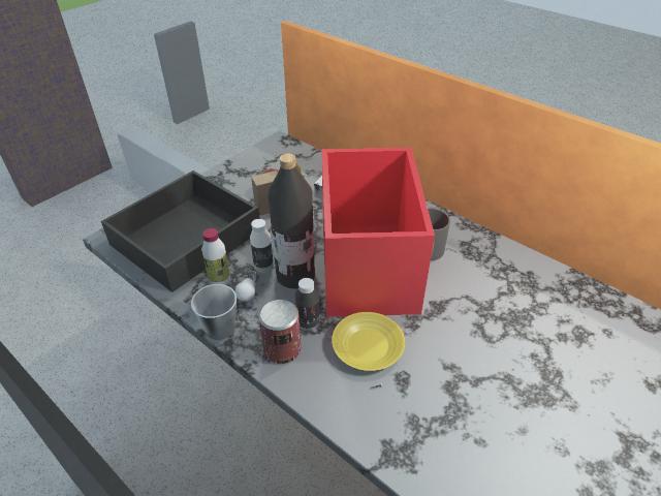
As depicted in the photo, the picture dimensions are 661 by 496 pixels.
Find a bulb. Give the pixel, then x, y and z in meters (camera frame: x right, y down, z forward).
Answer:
(247,286), at (-0.176, 0.082, 1.130)

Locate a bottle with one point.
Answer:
(215, 258)

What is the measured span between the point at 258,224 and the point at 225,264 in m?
0.11

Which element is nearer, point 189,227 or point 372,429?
point 372,429

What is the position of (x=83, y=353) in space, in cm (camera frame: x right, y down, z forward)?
(-95.0, 40.7, 205.2)

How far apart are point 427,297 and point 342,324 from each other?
208 millimetres

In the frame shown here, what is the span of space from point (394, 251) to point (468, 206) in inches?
18.90

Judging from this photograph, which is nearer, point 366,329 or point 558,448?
point 558,448

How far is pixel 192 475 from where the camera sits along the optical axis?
1.70 metres

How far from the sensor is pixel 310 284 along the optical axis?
3.410 ft

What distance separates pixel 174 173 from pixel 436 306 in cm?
174.9

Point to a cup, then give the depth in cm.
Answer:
(214, 306), 110.0 cm

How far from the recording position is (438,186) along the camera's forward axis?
4.697 feet

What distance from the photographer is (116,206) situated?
8.960 ft

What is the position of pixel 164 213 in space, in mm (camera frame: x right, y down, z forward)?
(-425, -89, 1371)

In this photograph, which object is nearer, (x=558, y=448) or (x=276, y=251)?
(x=558, y=448)

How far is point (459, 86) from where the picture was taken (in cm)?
123.1

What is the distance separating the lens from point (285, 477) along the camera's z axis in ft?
5.56

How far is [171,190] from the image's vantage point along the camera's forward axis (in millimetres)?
1356

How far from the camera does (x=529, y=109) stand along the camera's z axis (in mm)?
1147

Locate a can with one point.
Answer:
[280,331]
